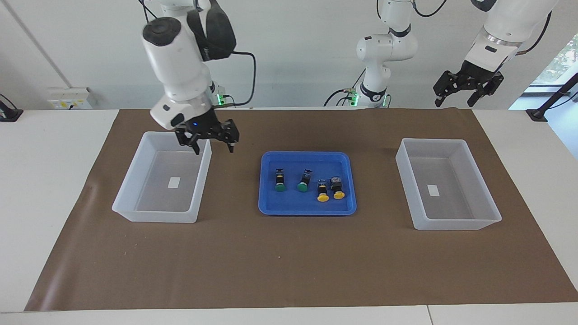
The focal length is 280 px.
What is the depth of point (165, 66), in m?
0.49
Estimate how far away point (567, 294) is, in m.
0.83
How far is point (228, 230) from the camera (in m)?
0.91
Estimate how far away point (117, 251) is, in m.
0.86
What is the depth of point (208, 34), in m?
0.56
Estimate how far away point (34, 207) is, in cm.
94.0
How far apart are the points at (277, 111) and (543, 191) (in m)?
1.07
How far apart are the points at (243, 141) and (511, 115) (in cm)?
120.8
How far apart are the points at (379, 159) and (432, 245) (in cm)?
35.7
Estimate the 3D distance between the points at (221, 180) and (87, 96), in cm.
149.3
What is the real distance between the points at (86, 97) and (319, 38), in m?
1.59
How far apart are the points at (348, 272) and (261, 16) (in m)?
1.38
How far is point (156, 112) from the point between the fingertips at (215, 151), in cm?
20.9
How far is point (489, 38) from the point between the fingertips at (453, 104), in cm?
21.0
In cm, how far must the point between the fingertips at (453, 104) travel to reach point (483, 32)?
21.1
